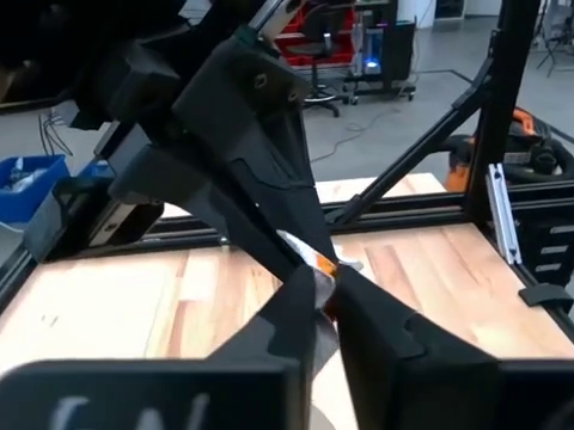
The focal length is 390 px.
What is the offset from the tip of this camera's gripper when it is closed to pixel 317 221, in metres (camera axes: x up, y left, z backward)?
(0.018, 0.001, -0.023)

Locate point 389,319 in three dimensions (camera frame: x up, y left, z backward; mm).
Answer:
(-20, -19, -72)

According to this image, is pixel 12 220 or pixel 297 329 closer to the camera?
pixel 297 329

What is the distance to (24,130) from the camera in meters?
3.454

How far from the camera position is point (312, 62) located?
381.6cm

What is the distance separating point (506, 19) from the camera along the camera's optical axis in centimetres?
47.4

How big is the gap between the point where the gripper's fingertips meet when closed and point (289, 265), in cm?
2.2

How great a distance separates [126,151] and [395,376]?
0.114 meters

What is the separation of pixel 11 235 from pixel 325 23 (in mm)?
3055

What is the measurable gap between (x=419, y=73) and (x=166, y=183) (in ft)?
16.764

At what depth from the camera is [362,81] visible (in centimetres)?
402.9

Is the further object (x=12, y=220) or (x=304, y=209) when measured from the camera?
(x=12, y=220)

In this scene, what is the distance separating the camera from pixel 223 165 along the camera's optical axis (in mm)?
133

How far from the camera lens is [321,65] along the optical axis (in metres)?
3.991

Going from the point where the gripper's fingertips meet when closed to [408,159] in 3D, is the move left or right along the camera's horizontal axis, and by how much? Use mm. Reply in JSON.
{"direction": "right", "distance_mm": 171}

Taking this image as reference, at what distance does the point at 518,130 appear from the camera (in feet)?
5.318

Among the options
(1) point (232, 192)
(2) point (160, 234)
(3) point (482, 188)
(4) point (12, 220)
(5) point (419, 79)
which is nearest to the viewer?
(1) point (232, 192)

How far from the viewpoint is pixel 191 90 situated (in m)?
0.115

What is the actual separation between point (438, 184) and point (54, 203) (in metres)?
0.718

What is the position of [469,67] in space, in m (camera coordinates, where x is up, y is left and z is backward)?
(1.754, -2.167, -4.567)

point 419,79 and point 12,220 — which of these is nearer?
point 12,220

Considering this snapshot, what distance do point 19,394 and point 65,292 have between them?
62.6cm

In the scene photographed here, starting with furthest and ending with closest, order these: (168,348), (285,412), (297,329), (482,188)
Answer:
(482,188), (168,348), (297,329), (285,412)

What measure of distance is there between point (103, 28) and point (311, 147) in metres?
3.027

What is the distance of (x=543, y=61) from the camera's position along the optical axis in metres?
4.636

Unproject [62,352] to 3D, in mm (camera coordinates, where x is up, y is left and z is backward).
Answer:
(-171, 278, -476)

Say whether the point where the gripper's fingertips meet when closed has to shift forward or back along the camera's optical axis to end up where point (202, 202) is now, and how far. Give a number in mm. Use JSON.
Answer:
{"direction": "forward", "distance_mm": 26}
